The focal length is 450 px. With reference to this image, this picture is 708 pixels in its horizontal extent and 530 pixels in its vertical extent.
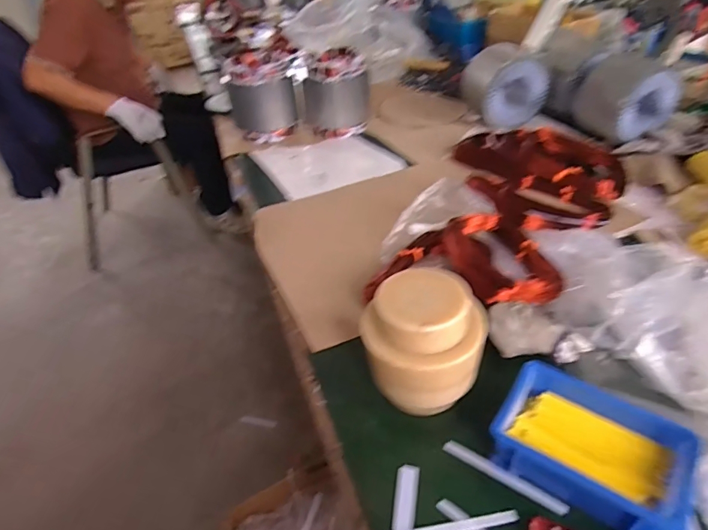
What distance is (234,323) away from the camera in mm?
1695

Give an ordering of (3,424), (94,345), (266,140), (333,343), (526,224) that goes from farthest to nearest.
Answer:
(94,345)
(3,424)
(266,140)
(526,224)
(333,343)

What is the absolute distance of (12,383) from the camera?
5.001ft

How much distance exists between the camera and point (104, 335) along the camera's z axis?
1680 millimetres

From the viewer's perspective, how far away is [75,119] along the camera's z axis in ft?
5.824

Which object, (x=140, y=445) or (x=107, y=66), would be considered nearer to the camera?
(x=140, y=445)

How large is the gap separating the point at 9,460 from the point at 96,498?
0.370 metres

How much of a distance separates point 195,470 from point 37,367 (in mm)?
761

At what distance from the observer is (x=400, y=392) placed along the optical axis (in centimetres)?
43.2

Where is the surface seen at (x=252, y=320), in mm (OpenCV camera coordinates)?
(-383, 209, 1696)

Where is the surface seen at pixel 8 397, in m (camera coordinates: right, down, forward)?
(-1.149, 0.440, 1.496)

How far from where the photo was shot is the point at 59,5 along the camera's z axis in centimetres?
152.9

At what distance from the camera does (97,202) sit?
2315 mm

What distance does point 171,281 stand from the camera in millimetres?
2069

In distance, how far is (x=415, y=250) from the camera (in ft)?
2.090

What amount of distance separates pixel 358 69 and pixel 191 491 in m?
1.162

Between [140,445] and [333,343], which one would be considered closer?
[333,343]

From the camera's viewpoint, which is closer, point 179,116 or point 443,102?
point 443,102

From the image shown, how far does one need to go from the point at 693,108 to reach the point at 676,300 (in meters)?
0.719

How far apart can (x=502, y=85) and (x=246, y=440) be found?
3.735 ft

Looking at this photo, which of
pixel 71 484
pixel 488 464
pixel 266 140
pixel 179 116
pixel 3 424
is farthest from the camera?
pixel 179 116

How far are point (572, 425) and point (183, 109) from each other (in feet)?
7.090

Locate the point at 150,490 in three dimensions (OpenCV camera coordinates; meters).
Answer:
(-0.561, 0.622, 1.243)
